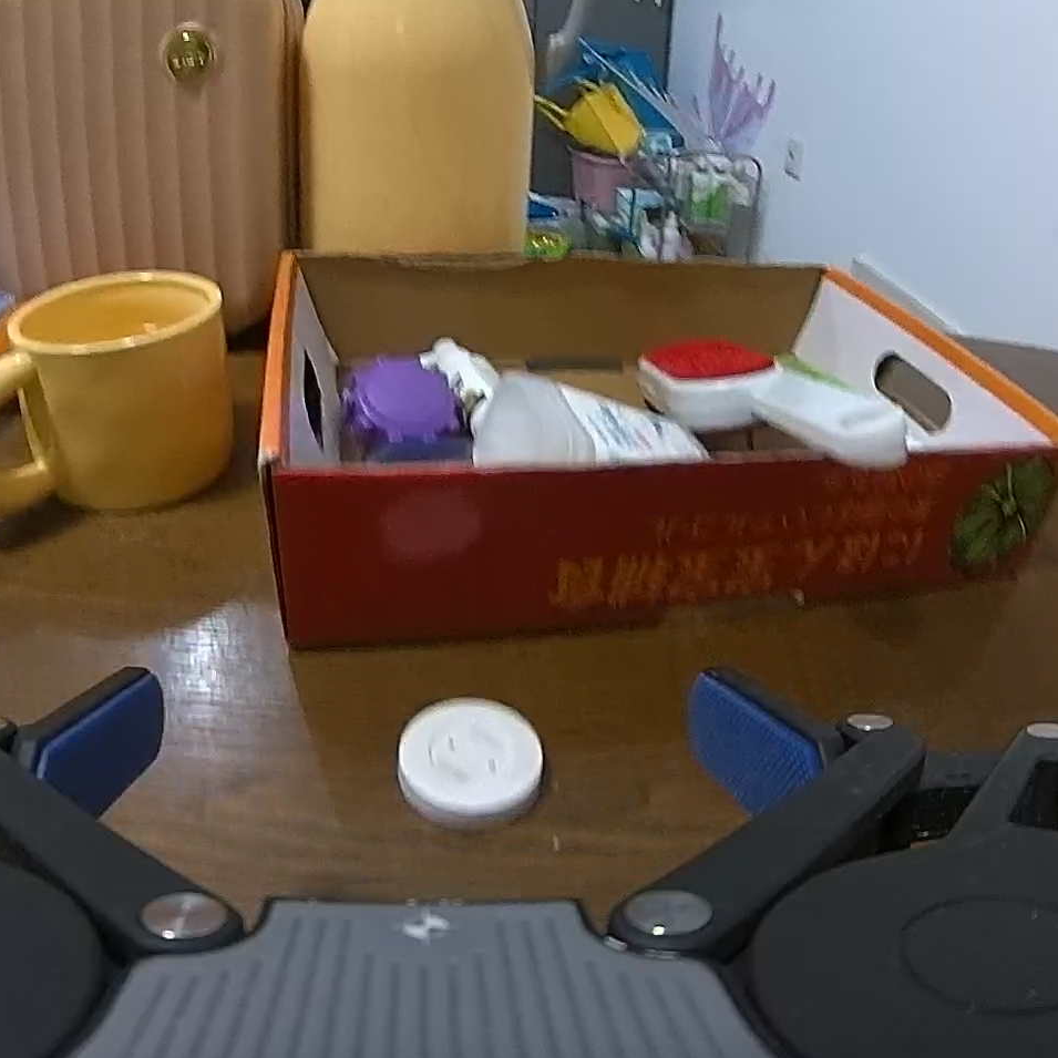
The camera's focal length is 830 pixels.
If the yellow mug were nudged slightly to the left in the image, would the gap between it and the white bottle at pixel x=575, y=425 in the photo shrink?
Answer:
No
Which is safer from a crop that removes the top part of the photo, the white bottle at pixel x=575, y=425 or the yellow thermos?
Answer:
The white bottle
To approach the yellow mug from the side facing the yellow thermos, do I come in from the right or left, in the camera view?
Answer:
Right
Someone ordered these by distance from the lens, farthest first: the purple lid, then the white round cap at pixel x=472, y=763. Is that wrong or correct?
Answer:
Correct
From a fixed spot the same distance from both, which of the white round cap at pixel x=472, y=763 or the yellow mug would need less zoom to fill the frame?
Answer:
The yellow mug
Should the robot plan a narrower path for the white round cap at pixel x=472, y=763 than for the yellow mug?
Answer:
Yes
